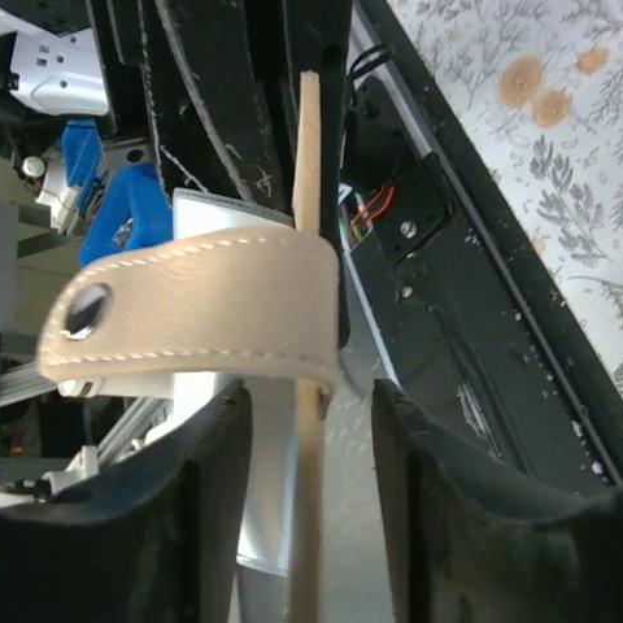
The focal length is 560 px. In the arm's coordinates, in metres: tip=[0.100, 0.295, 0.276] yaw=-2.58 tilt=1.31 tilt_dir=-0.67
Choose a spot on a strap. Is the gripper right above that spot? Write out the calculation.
Strap: pixel (194, 318)
Where the gripper would land: (311, 386)
Offset right in the picture ≈ 0.012 m, after correcting for the viewing angle (in raw pixels, the point is left of the landing spot)
Offset up in the picture ≈ 0.009 m
Picture right, in the arm's axes = (cos(yaw), sin(yaw)) = (cos(-2.58), sin(-2.58)) = (-0.846, -0.533)
Picture up, in the arm's axes = (-sin(yaw), cos(yaw)) = (0.533, -0.846)
Move = offset right × picture right + offset up × picture up = 0.012 × (-0.846, -0.533) + 0.009 × (0.533, -0.846) = (-0.005, -0.014) m
New position = tip + move = (0.100, 0.295) + (-0.005, -0.014) = (0.095, 0.281) m
Distance to move = √((-0.005)² + (-0.014)²) = 0.015 m
Lined up (within 0.02 m)? 0.015 < 0.02, so yes
